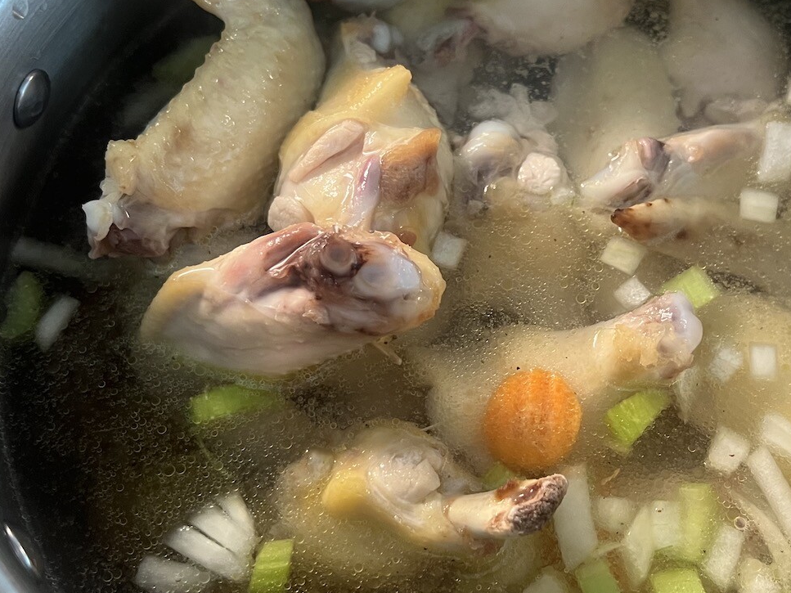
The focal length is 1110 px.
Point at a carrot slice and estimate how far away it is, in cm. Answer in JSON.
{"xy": [532, 421], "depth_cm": 27.7}
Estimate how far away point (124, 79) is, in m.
0.324
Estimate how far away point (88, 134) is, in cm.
31.6
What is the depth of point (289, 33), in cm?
29.8
